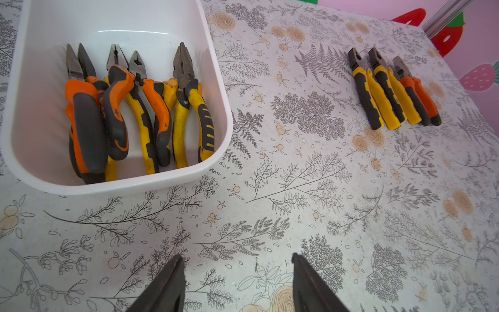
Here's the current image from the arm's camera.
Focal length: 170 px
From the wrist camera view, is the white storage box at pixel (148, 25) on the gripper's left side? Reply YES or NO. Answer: YES
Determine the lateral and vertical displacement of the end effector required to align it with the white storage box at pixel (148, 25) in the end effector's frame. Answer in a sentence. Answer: The sideways and vertical offset from the gripper's axis to the white storage box at pixel (148, 25) is 12.2 centimetres left and 13.3 centimetres up.
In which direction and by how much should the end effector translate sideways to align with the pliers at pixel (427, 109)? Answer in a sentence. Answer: The lateral shift required before the jaws line up with the pliers at pixel (427, 109) is 35.0 centimetres right.
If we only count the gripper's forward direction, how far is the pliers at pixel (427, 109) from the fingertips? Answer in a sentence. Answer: The gripper's remaining advance to be level with the pliers at pixel (427, 109) is 27.5 centimetres.
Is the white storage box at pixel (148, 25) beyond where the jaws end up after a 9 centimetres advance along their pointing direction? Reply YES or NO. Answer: YES
